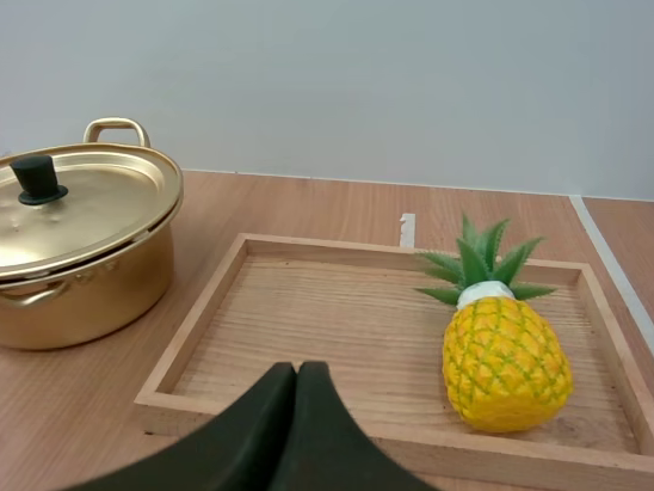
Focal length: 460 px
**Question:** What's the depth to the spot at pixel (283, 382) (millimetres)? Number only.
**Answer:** 98

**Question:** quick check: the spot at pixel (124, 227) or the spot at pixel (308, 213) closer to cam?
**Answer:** spot at pixel (124, 227)

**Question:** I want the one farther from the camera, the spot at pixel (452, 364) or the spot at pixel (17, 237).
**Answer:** spot at pixel (17, 237)

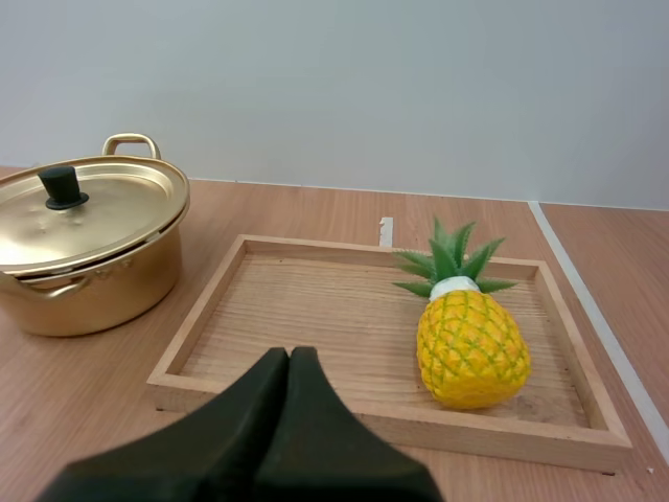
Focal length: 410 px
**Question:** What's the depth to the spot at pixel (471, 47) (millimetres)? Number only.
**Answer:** 376

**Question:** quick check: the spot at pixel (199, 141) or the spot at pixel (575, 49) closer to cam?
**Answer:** spot at pixel (575, 49)

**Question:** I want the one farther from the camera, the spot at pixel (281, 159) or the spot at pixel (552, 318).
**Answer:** spot at pixel (281, 159)

